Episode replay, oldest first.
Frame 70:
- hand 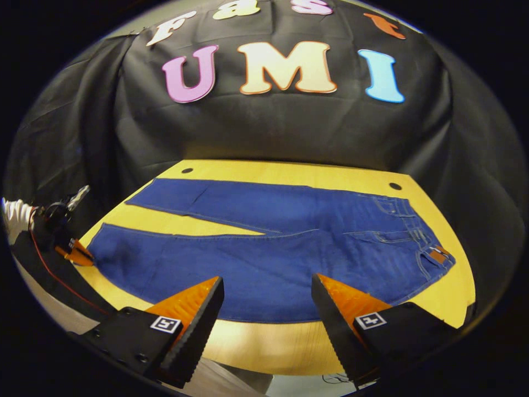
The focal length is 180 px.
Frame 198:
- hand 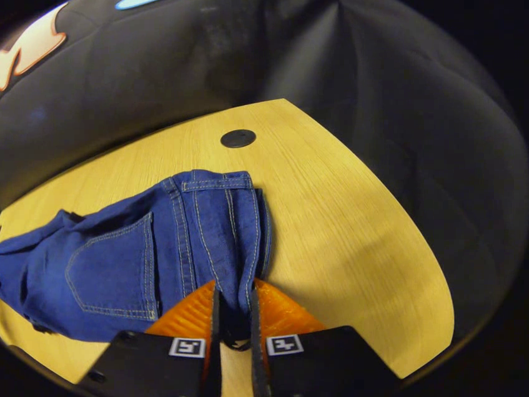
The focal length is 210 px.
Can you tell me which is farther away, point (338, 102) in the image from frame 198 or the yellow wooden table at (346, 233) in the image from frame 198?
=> point (338, 102) in the image from frame 198
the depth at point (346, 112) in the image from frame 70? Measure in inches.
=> 22.2
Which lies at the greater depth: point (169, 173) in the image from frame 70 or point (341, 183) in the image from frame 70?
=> point (169, 173) in the image from frame 70
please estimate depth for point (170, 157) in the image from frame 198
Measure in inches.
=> 11.5
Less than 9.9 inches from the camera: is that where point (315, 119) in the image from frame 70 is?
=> Nope.
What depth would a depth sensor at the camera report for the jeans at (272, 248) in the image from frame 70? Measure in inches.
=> 13.1
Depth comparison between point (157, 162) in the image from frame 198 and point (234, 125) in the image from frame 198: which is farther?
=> point (234, 125) in the image from frame 198
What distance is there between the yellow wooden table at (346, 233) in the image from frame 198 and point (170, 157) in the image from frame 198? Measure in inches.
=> 11.0
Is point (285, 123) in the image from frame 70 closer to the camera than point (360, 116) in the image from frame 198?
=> Nope.
